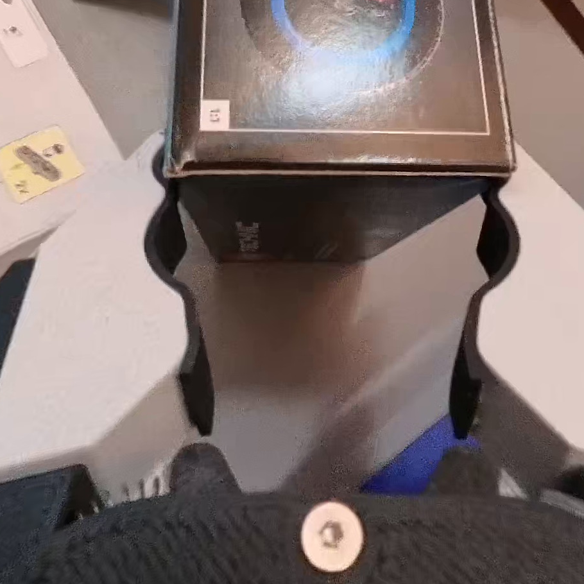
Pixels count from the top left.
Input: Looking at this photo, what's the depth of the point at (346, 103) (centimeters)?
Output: 9.7
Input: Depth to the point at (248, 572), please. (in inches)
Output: 2.1
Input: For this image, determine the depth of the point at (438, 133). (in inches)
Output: 3.8
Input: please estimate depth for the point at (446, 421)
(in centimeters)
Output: 24.1
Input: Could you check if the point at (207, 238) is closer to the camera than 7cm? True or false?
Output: False
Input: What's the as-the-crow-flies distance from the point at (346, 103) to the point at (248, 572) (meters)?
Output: 0.077
